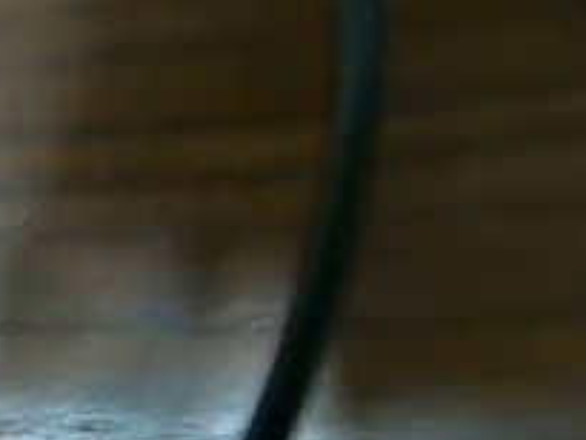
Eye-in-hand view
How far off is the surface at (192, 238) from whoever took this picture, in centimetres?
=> 11.3 cm.
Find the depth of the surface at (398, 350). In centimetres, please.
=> It's roughly 11.6 cm from the lens.
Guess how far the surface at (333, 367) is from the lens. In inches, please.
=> Somewhere near 4.6 in.
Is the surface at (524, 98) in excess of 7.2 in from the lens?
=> No.
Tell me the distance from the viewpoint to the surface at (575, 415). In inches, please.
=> About 4.6 in from the camera.
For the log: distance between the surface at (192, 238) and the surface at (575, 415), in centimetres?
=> 4.9 cm
